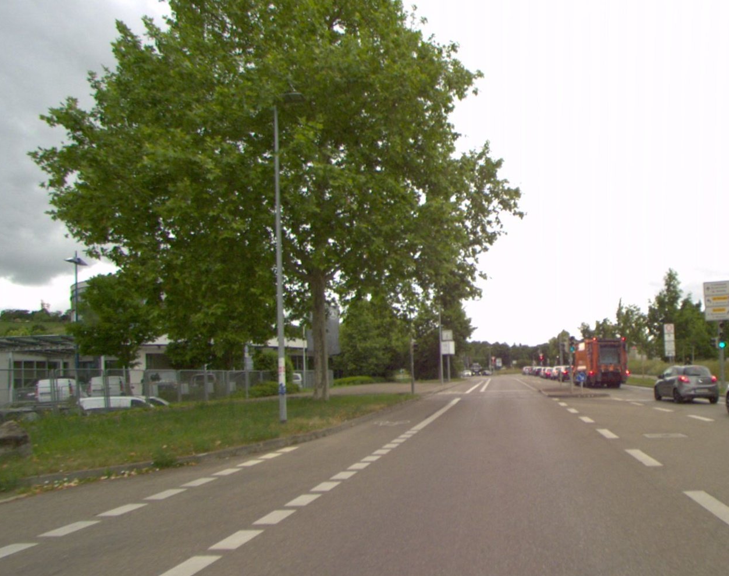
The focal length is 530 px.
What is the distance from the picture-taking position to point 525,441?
35.7 feet

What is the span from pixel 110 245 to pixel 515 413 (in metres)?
12.3

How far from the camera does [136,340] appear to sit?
38.8 metres

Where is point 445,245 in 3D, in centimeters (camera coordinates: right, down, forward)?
(264, -133, 1694)

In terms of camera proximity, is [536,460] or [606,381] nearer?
[536,460]

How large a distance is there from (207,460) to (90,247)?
8.19 meters

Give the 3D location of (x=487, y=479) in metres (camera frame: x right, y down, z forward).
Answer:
(1.74, 2.73, 7.20)

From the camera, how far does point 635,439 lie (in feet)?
33.4

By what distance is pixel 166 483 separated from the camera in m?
8.99

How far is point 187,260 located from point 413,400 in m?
12.0

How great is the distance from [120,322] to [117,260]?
72.5 ft

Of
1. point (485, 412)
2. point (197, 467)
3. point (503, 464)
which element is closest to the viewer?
point (503, 464)

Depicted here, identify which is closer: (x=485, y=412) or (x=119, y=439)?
(x=119, y=439)

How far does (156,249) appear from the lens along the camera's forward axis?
1694 centimetres

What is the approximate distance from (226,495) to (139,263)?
37.7ft

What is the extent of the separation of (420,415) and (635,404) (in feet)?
29.6

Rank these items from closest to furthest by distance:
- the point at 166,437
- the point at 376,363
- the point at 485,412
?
1. the point at 166,437
2. the point at 485,412
3. the point at 376,363

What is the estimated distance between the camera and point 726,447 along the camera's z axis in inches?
337

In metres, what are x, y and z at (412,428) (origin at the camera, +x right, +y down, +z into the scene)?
(1.32, 3.73, 13.99)

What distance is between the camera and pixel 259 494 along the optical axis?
755cm

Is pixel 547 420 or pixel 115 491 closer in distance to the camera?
pixel 115 491

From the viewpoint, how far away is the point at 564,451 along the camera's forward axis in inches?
365

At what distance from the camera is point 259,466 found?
9.69m
